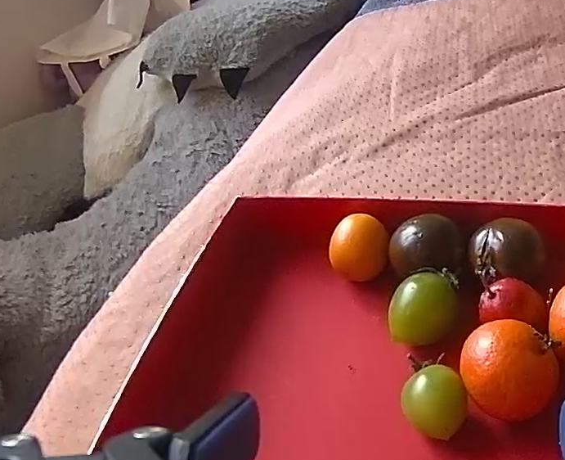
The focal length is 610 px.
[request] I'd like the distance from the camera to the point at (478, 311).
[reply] The depth is 27.2cm.
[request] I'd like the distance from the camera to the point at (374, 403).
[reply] The depth is 25.1cm.
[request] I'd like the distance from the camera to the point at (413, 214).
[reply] The depth is 30.4cm.
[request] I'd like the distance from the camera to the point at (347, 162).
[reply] The depth is 39.2cm.
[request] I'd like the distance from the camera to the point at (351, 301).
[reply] The depth is 29.9cm.
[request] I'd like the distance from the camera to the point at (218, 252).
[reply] The depth is 31.6cm.
